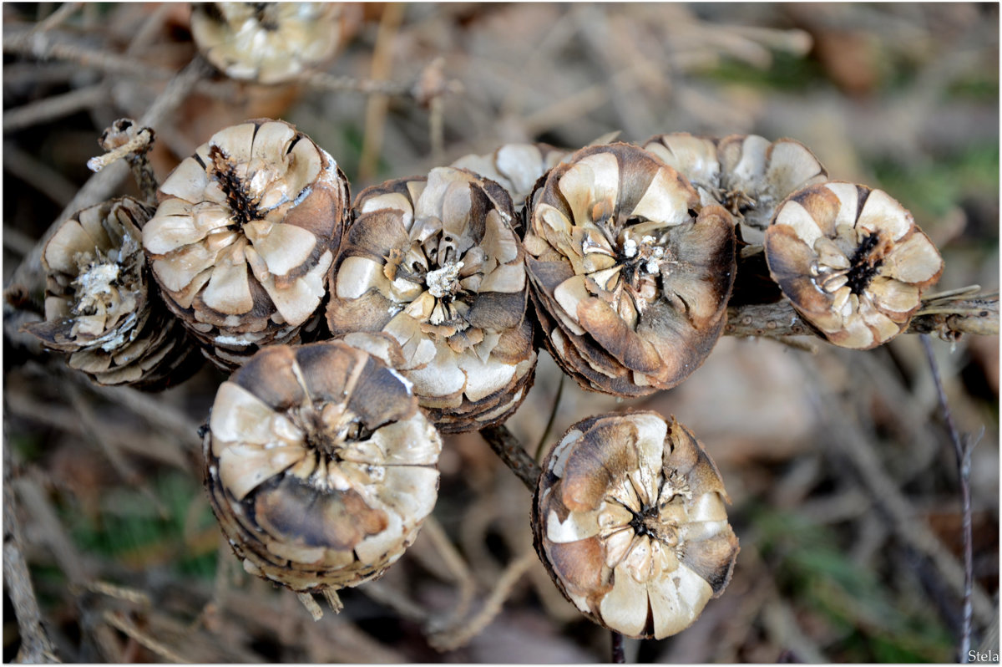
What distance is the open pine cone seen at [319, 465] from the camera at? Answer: 106 millimetres
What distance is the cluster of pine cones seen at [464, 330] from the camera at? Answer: 119 millimetres
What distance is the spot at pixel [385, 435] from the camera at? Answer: 109 millimetres
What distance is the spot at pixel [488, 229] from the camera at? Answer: 118 millimetres
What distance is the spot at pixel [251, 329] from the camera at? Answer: 116 millimetres
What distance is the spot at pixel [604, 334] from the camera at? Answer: 116 millimetres
